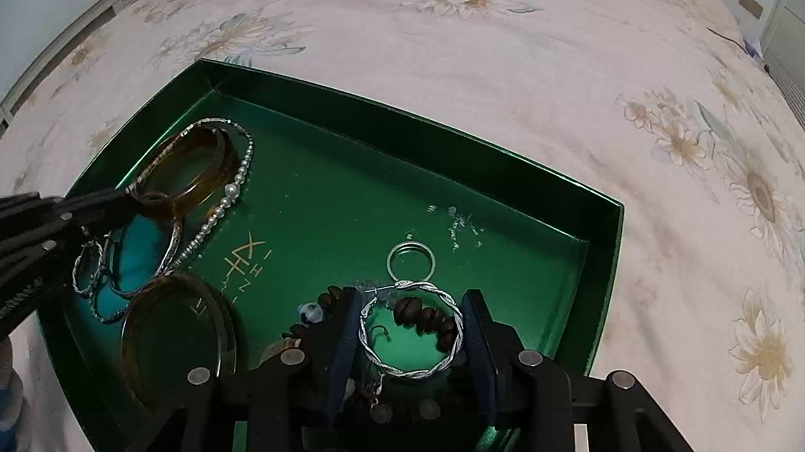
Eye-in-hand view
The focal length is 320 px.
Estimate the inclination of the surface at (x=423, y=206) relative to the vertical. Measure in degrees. roughly 89°
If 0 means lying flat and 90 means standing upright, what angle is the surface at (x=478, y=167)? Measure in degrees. roughly 83°
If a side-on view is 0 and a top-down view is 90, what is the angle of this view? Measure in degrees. roughly 60°
